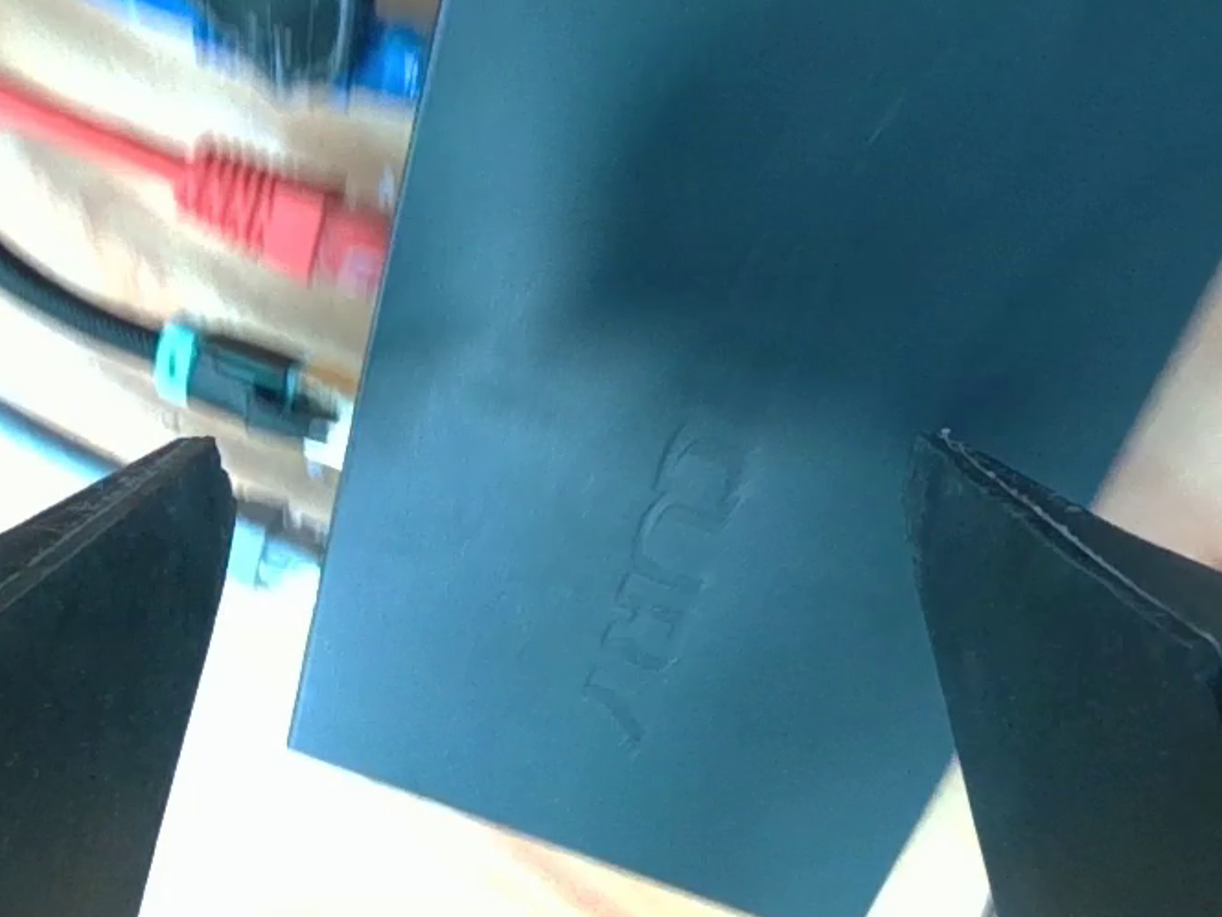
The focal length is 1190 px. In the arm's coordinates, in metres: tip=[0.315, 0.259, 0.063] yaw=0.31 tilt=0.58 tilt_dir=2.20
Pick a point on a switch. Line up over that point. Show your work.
Switch: pixel (788, 361)
Where the gripper would land: (586, 416)
Gap right in the picture ≈ 0.027 m
Gap up in the picture ≈ 0.009 m
Picture right, in the arm's axes = (cos(yaw), sin(yaw)) = (cos(0.31), sin(0.31)) = (0.952, 0.305)
Picture up, in the arm's axes = (-sin(yaw), cos(yaw)) = (-0.305, 0.952)
Move = gap right × picture right + gap up × picture up = 0.027 × (0.952, 0.305) + 0.009 × (-0.305, 0.952) = (0.023, 0.017) m
Goal = tip + move = (0.315, 0.259) + (0.023, 0.017) = (0.338, 0.276) m
Distance to move = √(0.023² + 0.017²) = 0.029 m
Already lined up (within 0.02 m)? 0.029 ≥ 0.02, so no
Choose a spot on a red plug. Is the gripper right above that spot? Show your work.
Red plug: pixel (275, 208)
Where the gripper would land: (586, 416)
Gap right in the picture ≈ -0.046 m
Gap up in the picture ≈ 0.025 m
Picture right, in the arm's axes = (cos(yaw), sin(yaw)) = (cos(0.31), sin(0.31)) = (0.952, 0.305)
Picture up, in the arm's axes = (-sin(yaw), cos(yaw)) = (-0.305, 0.952)
Move = gap right × picture right + gap up × picture up = -0.046 × (0.952, 0.305) + 0.025 × (-0.305, 0.952) = (-0.051, 0.010) m
Goal = tip + move = (0.315, 0.259) + (-0.051, 0.010) = (0.264, 0.269) m
Distance to move = √((-0.051)² + 0.010²) = 0.052 m
Lined up (within 0.02 m)? 0.052 ≥ 0.02, so no
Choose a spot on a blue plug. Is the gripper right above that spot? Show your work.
Blue plug: pixel (378, 59)
Where the gripper would land: (586, 416)
Gap right in the picture ≈ -0.027 m
Gap up in the picture ≈ 0.048 m
Picture right, in the arm's axes = (cos(yaw), sin(yaw)) = (cos(0.31), sin(0.31)) = (0.952, 0.305)
Picture up, in the arm's axes = (-sin(yaw), cos(yaw)) = (-0.305, 0.952)
Move = gap right × picture right + gap up × picture up = -0.027 × (0.952, 0.305) + 0.048 × (-0.305, 0.952) = (-0.040, 0.037) m
Goal = tip + move = (0.315, 0.259) + (-0.040, 0.037) = (0.275, 0.296) m
Distance to move = √((-0.040)² + 0.037²) = 0.054 m
Lined up (within 0.02 m)? 0.054 ≥ 0.02, so no
